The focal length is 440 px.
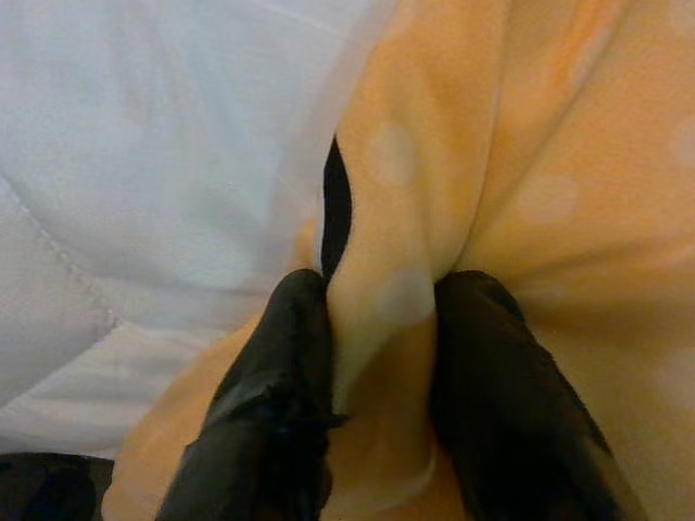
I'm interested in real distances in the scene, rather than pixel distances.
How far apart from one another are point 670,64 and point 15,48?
0.133 meters

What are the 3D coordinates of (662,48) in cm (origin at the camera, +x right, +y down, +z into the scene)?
(5.1, -3.4, 7.1)

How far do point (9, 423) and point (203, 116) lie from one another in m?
0.122

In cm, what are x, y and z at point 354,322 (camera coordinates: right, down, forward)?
(0.1, 1.1, 7.4)

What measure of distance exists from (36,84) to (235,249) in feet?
0.192

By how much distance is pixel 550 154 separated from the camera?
7.8 centimetres

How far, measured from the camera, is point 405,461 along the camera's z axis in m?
0.076

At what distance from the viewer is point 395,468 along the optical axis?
7.6 centimetres

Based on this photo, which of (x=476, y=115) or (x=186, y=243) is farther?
(x=186, y=243)

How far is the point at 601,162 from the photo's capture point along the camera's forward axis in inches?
3.01

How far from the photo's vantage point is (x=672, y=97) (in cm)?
7.2

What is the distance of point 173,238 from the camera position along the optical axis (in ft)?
0.356

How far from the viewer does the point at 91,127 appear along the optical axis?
0.331 ft

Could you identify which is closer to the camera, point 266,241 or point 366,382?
point 366,382

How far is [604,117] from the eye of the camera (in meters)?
0.076

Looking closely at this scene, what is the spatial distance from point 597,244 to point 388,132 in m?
0.044

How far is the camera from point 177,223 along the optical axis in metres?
0.107

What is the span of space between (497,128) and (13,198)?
11.3cm

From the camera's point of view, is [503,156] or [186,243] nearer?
[503,156]

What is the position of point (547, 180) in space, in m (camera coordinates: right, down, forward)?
(0.036, -0.014, 0.079)

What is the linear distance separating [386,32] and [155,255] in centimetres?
7.6
